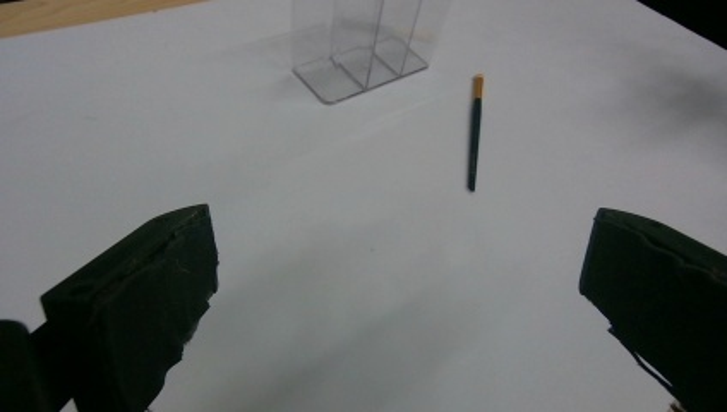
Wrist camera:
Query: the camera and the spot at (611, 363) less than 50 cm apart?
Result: yep
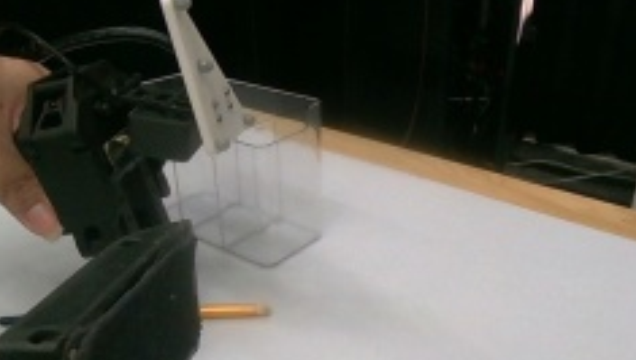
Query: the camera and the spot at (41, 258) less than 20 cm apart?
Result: nope
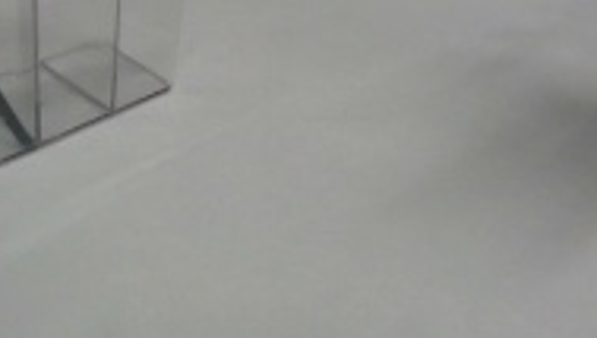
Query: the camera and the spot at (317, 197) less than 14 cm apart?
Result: nope
